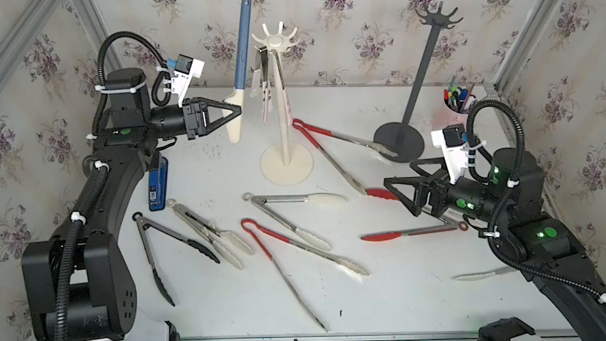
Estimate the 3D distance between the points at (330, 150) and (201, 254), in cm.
41.8
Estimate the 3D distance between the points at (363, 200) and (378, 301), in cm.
23.3
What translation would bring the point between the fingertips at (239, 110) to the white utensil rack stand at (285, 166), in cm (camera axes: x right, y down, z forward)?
7.1, 13.8, 29.8
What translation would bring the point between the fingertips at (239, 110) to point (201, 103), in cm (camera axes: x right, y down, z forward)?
-6.0, -1.1, -4.5
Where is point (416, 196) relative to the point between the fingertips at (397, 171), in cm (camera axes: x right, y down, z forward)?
1.1, 3.0, -8.1
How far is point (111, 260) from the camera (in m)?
0.435
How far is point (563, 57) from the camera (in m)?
1.019
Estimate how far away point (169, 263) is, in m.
0.883
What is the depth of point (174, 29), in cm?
111.3
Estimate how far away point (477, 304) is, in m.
0.833
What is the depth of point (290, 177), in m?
1.032
